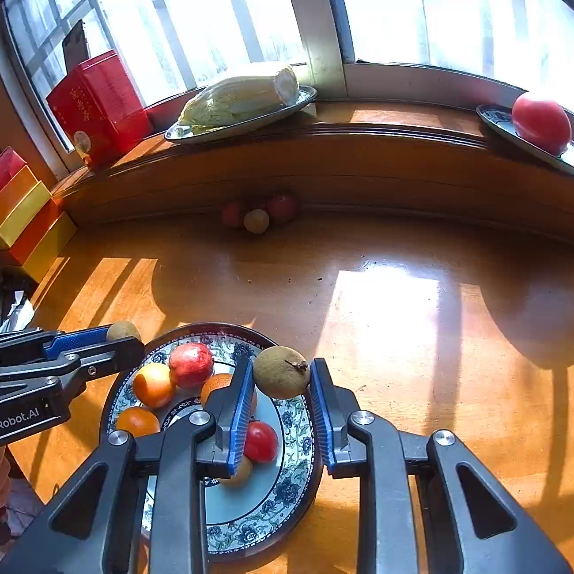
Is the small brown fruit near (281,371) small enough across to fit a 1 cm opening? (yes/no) No.
